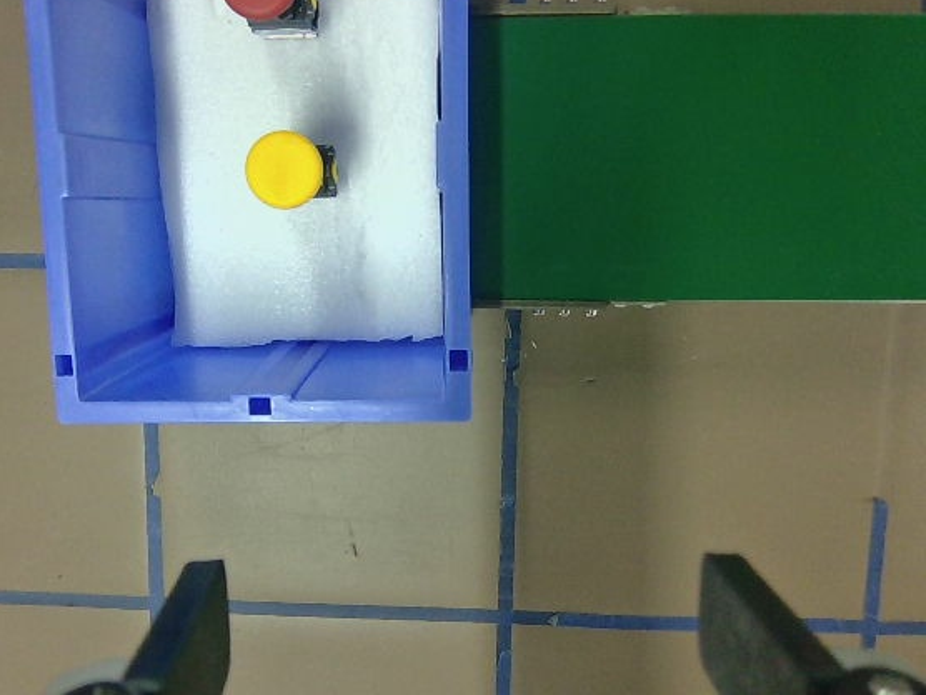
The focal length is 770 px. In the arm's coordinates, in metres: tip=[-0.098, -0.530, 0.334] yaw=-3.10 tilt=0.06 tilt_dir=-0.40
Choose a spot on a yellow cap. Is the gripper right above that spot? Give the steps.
Yellow cap: pixel (283, 165)
Where the gripper would land: (449, 378)
Error right in the picture ≈ -0.080 m
Error up in the picture ≈ 0.103 m
Picture right, in the arm's axes = (cos(yaw), sin(yaw)) = (cos(-3.10), sin(-3.10)) = (-0.999, -0.042)
Picture up, in the arm's axes = (-sin(yaw), cos(yaw)) = (0.042, -0.999)
Move = error right × picture right + error up × picture up = -0.080 × (-0.999, -0.042) + 0.103 × (0.042, -0.999) = (0.084, -0.100) m
New position = tip + move = (-0.098, -0.530) + (0.084, -0.100) = (-0.014, -0.630) m
Length of the move = √(0.084² + (-0.100)²) = 0.131 m
Lined up (within 0.02 m)? 0.131 ≥ 0.02, so no
